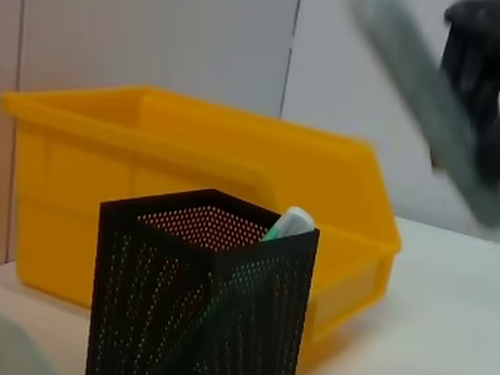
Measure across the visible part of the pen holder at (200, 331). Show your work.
Real span ≈ 9.6 cm
Edges: (90, 328), (299, 346)
Span in the image = sqrt((299 - 90)^2 + (346 - 328)^2) = 210 px
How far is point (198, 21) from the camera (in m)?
0.761
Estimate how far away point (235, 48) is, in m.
0.836
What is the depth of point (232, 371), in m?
0.396
